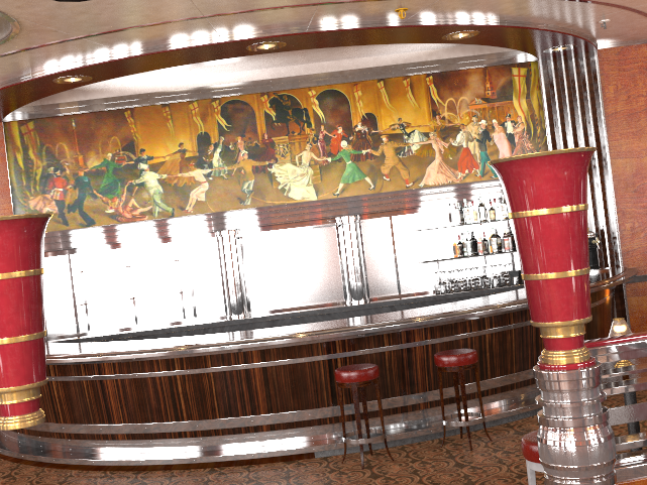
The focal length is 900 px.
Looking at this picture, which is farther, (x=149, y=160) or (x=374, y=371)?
(x=149, y=160)

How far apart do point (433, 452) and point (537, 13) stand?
4063 mm

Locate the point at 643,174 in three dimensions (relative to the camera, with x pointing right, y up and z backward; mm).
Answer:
(3657, 774, -10271)

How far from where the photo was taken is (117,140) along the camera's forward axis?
1035cm

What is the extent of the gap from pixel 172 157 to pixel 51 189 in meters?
1.44

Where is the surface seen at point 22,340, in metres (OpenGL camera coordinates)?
(-1.06, -0.35, -3.15)

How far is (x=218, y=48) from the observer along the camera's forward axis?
7774 mm

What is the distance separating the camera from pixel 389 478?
6.56m

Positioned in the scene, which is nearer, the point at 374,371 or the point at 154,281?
the point at 374,371

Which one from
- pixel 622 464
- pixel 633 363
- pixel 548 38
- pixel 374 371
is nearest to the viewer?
pixel 622 464

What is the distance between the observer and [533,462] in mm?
4171

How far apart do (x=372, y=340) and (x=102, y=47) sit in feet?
11.0

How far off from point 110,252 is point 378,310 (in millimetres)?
3223

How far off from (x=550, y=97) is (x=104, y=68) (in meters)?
5.20

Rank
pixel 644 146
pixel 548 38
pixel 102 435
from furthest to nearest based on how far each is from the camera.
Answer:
pixel 644 146 → pixel 548 38 → pixel 102 435

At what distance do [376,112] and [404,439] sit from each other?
4325mm

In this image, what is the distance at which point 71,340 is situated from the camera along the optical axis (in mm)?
10094

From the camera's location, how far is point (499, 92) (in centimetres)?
1050

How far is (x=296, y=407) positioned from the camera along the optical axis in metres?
7.53

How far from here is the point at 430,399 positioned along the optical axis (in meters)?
7.73

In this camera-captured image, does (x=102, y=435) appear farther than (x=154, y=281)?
No

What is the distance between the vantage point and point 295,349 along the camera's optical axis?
24.5ft

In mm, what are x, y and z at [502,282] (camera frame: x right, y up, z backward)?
(2104, -475, -10579)
